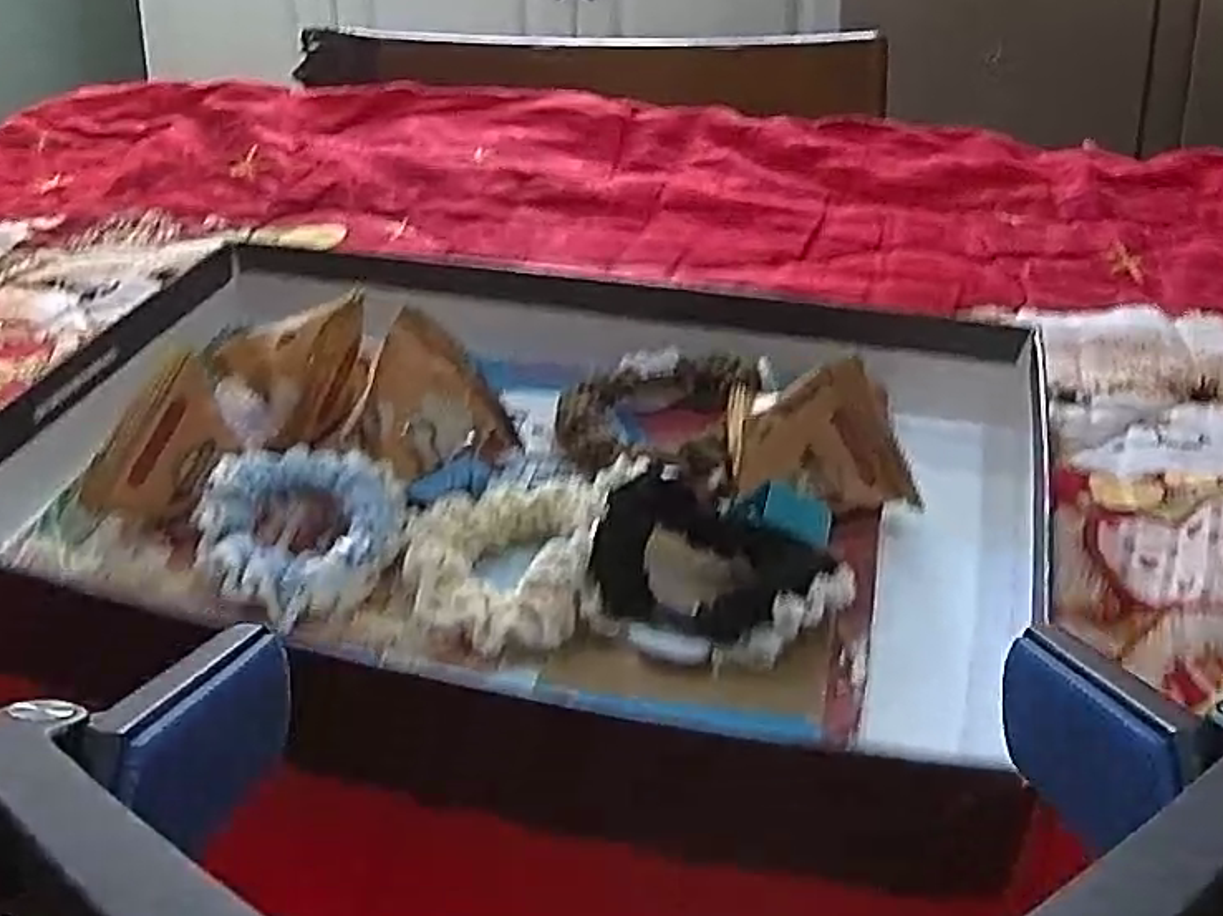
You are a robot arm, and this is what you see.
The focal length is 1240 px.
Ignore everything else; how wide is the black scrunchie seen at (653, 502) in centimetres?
5.0 centimeters
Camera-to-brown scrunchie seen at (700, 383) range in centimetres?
41.8 centimeters
